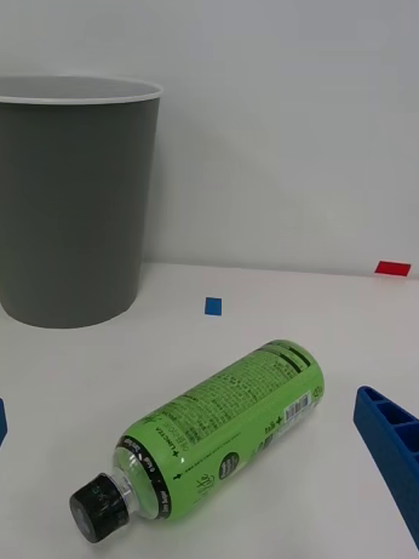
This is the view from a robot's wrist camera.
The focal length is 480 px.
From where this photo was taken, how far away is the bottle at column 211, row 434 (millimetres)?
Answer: 301 mm
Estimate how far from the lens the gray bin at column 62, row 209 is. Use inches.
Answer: 16.3 in
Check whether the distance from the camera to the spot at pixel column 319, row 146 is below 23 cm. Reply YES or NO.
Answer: NO
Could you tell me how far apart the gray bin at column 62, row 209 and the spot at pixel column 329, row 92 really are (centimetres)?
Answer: 33.5 cm
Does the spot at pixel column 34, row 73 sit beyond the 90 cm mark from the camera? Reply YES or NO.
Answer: NO
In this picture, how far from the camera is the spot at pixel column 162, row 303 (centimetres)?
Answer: 54.7 cm
